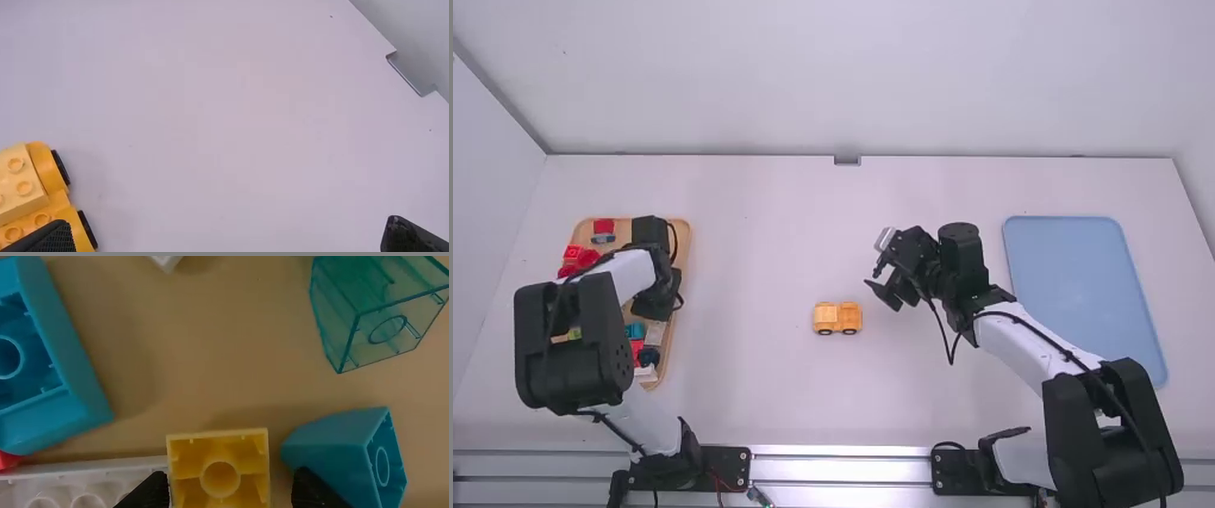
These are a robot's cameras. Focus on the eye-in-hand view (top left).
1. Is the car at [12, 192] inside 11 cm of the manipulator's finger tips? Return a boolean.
False
